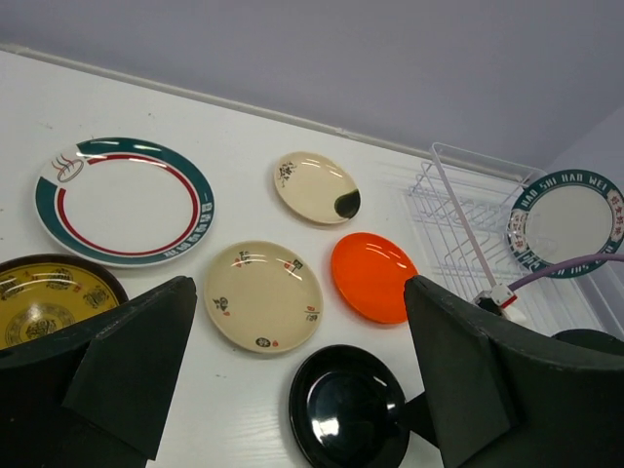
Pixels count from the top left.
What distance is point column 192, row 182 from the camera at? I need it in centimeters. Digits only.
50.9
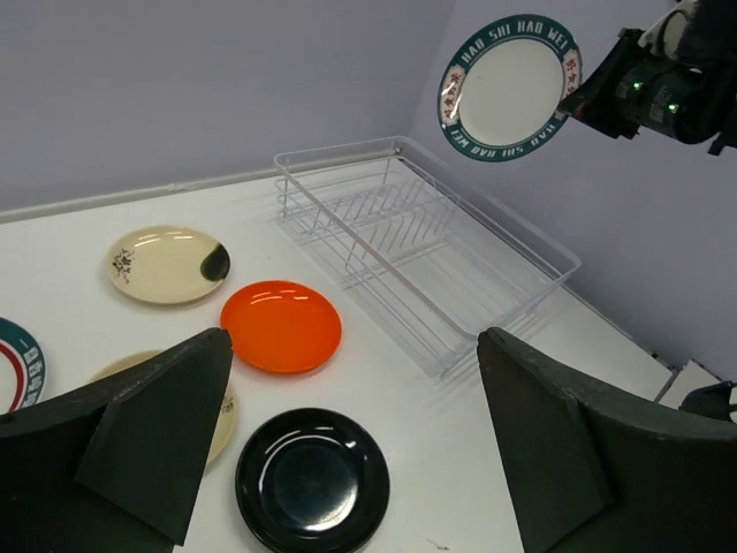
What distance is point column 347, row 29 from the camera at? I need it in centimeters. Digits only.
75.9
